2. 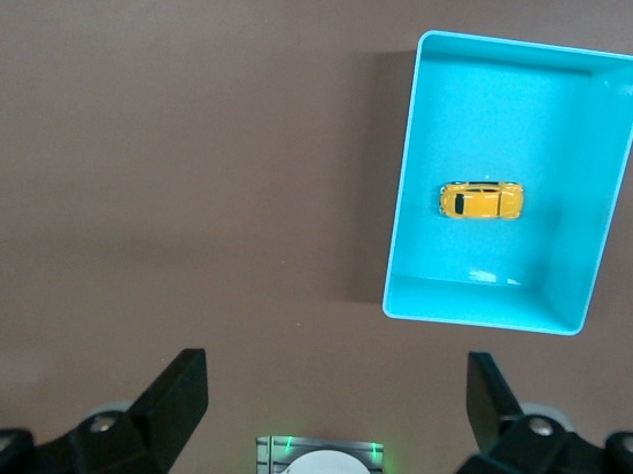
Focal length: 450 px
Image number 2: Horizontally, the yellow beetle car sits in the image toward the right.
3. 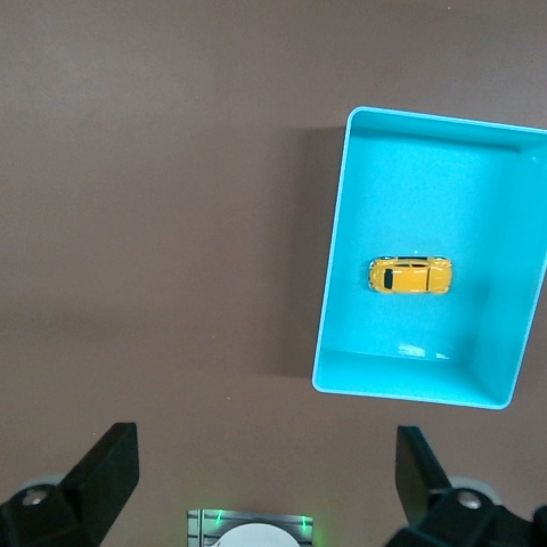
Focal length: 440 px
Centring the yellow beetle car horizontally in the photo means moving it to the left.
